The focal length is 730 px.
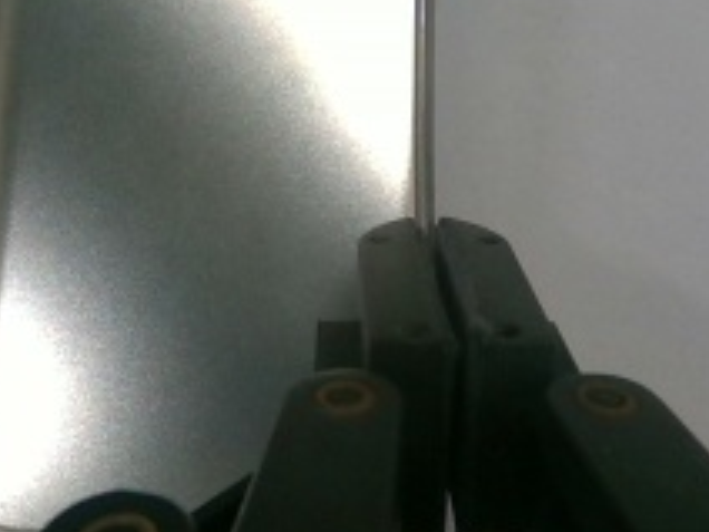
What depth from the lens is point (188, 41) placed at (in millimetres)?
107

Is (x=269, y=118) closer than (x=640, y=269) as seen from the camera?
Yes

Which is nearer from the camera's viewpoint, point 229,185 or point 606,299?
point 229,185

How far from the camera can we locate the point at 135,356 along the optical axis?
9.7cm

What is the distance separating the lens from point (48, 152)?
0.101m

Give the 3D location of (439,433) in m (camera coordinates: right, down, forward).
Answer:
(0.009, 0.017, 0.075)

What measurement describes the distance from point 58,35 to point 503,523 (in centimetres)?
8.9

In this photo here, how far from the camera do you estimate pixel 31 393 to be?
95 millimetres

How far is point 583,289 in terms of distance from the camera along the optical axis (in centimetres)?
13.8

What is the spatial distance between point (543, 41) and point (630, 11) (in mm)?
20

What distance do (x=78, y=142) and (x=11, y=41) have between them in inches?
0.72

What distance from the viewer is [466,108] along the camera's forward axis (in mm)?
149

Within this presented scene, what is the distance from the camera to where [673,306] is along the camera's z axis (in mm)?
136

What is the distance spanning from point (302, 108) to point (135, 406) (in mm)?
47

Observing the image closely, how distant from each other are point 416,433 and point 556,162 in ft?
0.281

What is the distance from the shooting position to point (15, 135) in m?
0.101

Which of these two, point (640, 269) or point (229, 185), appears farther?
point (640, 269)

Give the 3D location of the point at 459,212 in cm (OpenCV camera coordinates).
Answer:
(2.1, -1.1, 14.4)

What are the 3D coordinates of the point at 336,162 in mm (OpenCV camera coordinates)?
(-3, -15, 104)

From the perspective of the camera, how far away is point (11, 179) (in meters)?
0.099

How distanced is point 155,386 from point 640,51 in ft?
0.383
